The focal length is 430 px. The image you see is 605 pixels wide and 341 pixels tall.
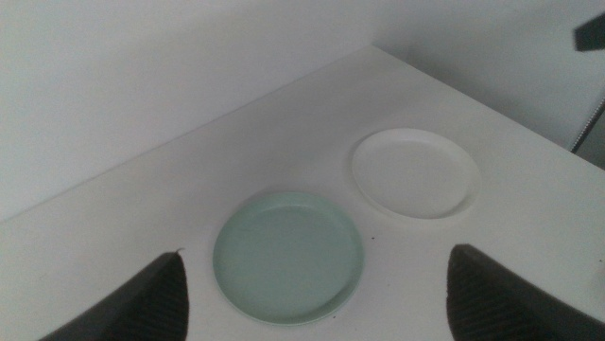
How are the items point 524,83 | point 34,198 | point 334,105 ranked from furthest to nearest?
1. point 524,83
2. point 334,105
3. point 34,198

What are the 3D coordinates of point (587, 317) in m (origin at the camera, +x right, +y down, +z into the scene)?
(0.052, 0.027, 0.079)

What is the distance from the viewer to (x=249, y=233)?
22.42 inches

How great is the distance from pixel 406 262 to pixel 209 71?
41.2cm

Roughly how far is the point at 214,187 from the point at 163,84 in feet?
0.55

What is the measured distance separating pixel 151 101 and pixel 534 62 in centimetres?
69.4

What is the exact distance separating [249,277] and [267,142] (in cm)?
24.7

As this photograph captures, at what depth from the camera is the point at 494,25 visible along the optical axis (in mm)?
844

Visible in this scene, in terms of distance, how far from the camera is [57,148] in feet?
1.91

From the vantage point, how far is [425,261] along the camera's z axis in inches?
21.40

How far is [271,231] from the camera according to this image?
572 mm

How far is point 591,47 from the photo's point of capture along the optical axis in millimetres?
365

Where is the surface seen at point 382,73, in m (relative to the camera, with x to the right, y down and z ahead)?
(0.145, -0.191, 0.825)

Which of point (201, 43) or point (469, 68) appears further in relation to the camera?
point (469, 68)

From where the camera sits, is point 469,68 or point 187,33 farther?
point 469,68

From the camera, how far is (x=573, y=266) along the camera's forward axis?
53.9 cm

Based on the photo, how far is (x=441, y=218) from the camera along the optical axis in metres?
0.58

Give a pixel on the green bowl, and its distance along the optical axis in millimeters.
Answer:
[287,256], 544 millimeters

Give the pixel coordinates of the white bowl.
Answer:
[414, 172]
